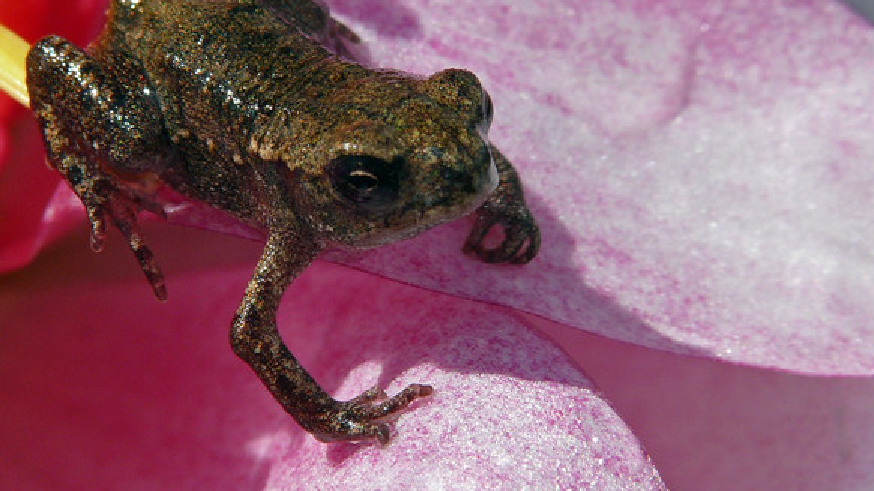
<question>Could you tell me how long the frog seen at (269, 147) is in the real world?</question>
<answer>Maybe 0.7 in.</answer>
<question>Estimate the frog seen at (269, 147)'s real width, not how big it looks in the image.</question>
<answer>Around 0.4 in across.</answer>
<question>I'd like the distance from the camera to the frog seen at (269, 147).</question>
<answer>Depth: 2.9 in.</answer>
